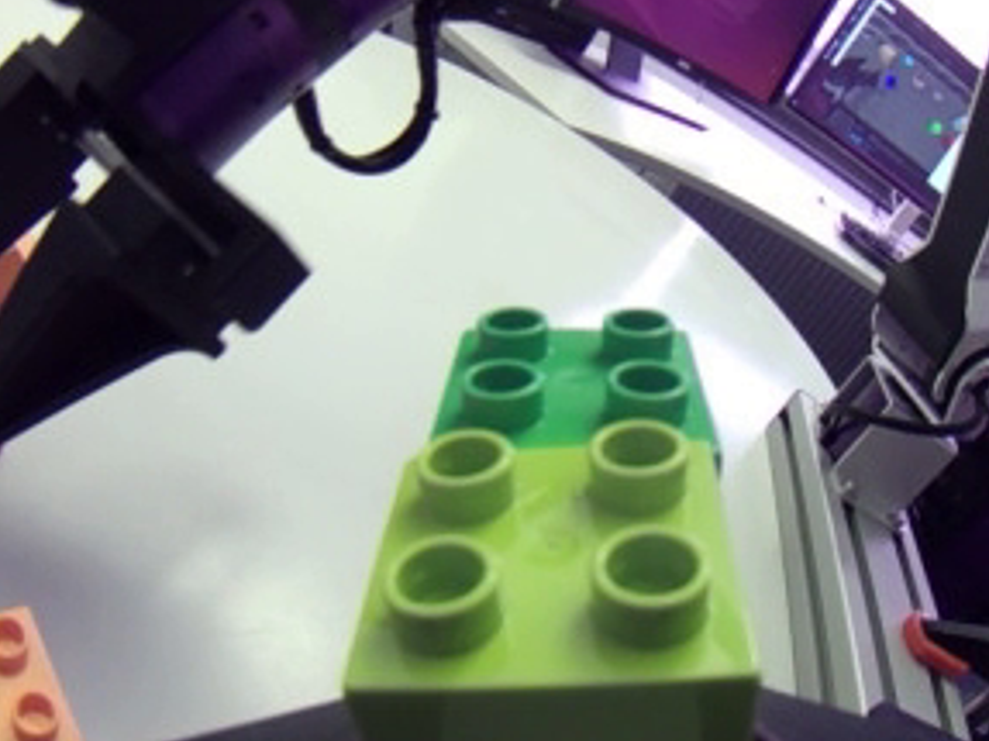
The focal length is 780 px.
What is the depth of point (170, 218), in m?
0.143
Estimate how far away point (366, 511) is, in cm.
29.3
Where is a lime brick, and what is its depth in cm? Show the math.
Position in the image: (553, 660)
Edges: (361, 625), (744, 616)
Size in pixels = √((744 − 361)² + (625 − 616)²) = 383 px
True size ≈ 3.5 cm
Depth = focal length × true size / size in pixels = 780 × 3.5 / 383 = 7.1 cm
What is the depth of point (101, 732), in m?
0.179
